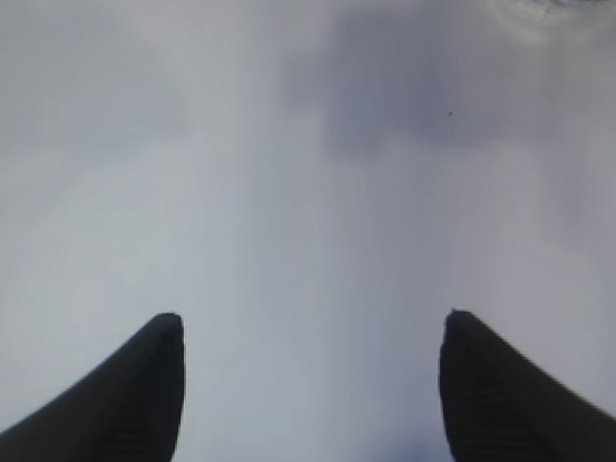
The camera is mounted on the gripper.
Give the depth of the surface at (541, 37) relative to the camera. Around 254 millimetres.
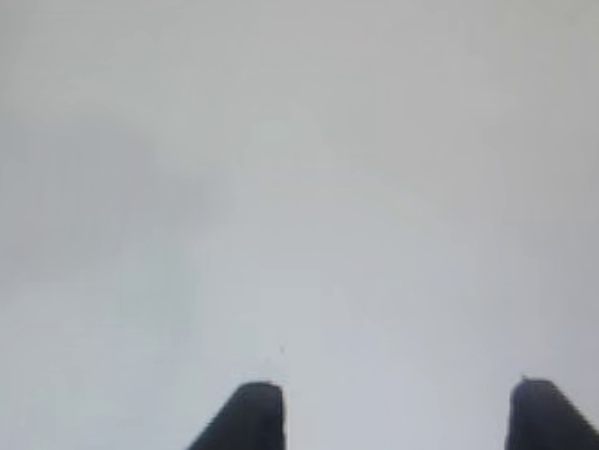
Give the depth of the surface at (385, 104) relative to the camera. Around 435 millimetres.
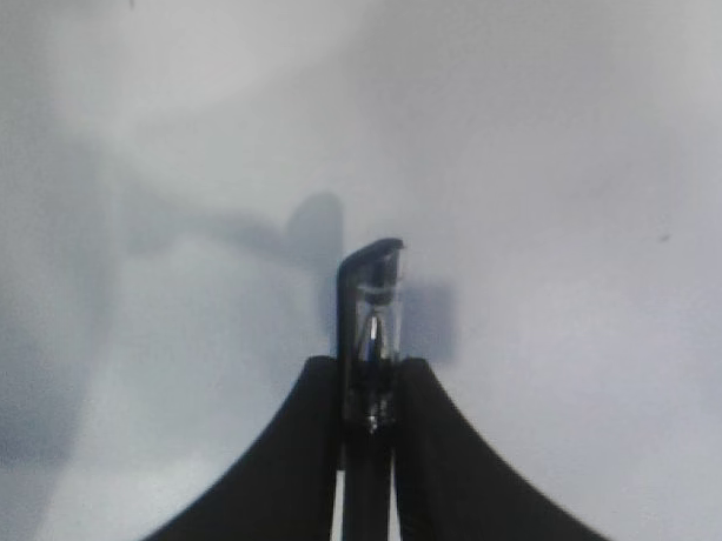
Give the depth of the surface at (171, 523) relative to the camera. Around 68 millimetres.
